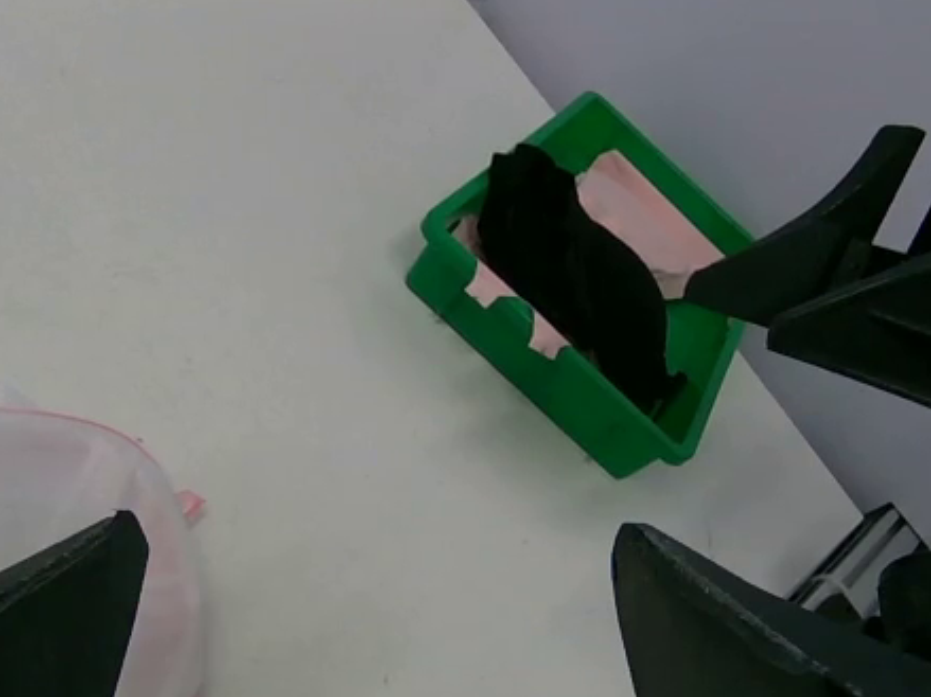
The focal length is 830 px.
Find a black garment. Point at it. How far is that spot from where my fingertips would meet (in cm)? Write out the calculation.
Where the fingertips would meet: at (375, 536), depth ≈ 14.9 cm
Black garment: at (560, 261), depth ≈ 61.2 cm
Forward = object depth - fingertip depth = 61.2 - 14.9 = 46.3 cm
Right of the fingertips ≈ 11.8 cm
Down from the fingertips ≈ -14.8 cm
Total distance = √(forward² + right² + down²) = √(46.3² + 11.8² + (-14.8)²) = 50.0 cm
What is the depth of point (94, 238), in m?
0.486
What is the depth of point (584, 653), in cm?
51.4
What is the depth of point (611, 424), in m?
0.580
